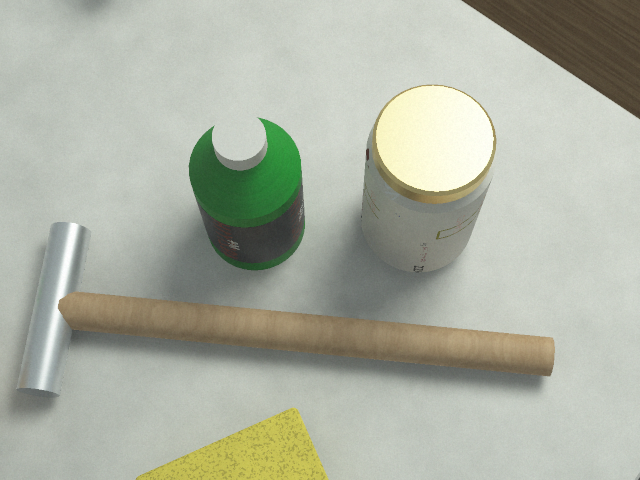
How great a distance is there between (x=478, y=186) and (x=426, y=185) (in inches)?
1.40

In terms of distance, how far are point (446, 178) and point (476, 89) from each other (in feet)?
0.611

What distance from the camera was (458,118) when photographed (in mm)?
559

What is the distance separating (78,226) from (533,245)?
30.2cm

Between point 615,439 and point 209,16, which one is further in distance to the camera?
point 209,16

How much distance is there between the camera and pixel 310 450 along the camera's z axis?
0.598 metres

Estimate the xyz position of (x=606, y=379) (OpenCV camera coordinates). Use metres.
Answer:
(0.183, 0.089, 0.639)

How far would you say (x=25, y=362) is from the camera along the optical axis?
623mm

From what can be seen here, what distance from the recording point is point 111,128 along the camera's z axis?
0.705 m

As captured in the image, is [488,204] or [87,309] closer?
[87,309]

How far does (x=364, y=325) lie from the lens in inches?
24.73

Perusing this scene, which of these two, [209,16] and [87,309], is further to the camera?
[209,16]

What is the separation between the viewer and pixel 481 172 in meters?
0.548

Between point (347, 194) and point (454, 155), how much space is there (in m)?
0.146

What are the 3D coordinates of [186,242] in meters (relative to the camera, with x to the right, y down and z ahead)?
(-0.090, 0.002, 0.674)

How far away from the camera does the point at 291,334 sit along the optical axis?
62.6 cm

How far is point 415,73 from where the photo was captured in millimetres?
717
